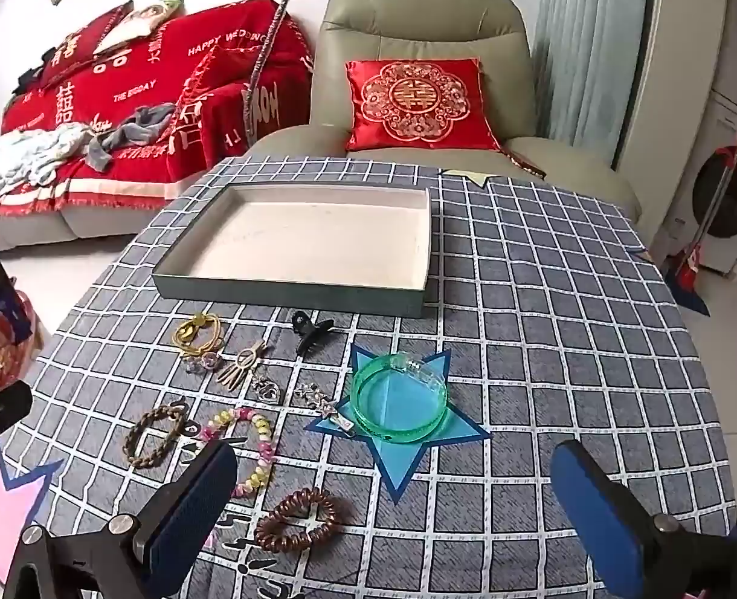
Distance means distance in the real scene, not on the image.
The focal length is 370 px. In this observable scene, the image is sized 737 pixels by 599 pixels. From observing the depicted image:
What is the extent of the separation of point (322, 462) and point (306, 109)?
1539 mm

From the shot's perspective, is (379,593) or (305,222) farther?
(305,222)

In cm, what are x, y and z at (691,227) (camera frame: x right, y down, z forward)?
(145.5, -38.2, 119.7)

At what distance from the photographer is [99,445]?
25.1cm

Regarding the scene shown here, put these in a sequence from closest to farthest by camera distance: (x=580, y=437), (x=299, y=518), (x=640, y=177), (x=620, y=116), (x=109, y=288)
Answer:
(x=299, y=518), (x=580, y=437), (x=109, y=288), (x=620, y=116), (x=640, y=177)

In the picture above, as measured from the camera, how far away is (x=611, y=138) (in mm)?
891

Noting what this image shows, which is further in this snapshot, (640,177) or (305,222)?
(640,177)

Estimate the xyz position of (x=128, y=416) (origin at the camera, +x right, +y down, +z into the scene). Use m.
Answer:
(-0.220, 0.099, 0.274)

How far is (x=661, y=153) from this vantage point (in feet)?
2.802

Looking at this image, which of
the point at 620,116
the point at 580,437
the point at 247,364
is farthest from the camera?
the point at 620,116

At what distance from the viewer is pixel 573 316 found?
35.4cm

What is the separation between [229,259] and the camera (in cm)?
42.4

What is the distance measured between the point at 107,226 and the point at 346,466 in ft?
5.075

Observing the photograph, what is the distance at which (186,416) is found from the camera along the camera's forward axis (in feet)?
0.907

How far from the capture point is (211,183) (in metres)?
0.604

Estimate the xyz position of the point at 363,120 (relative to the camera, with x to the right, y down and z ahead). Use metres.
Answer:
(-0.019, -0.511, 0.975)

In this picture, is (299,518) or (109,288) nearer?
(299,518)

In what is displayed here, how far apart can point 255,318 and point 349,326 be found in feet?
0.313

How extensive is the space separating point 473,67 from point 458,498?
122.3 centimetres

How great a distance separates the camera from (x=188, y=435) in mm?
263

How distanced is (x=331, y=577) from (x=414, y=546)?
0.192 feet

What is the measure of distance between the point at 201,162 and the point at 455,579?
1176 mm

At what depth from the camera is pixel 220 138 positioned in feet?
3.172
